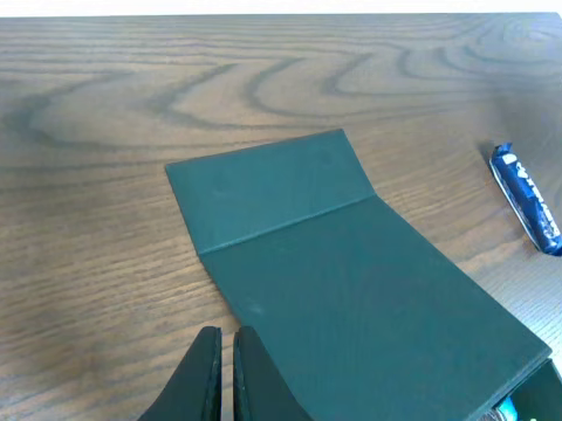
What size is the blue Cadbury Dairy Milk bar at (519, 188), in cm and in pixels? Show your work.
Physical size ≈ 14.6 cm
Opposite edges: (495, 147), (558, 255)
Size in the image = √((558 - 495)² + (255 - 147)²) = 125 px
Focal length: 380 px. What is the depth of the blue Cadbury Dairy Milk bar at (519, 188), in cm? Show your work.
Distance = focal length · physical size / size in the image = 380 · 14.6 / 125 = 44.4 cm
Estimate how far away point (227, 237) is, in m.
0.304
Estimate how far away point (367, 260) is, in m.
0.311
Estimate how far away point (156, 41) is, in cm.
35.2
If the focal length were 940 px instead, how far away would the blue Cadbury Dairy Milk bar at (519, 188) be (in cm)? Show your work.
Distance = focal length · physical size / size in the image = 940 · 14.6 / 125 = 109.8 cm
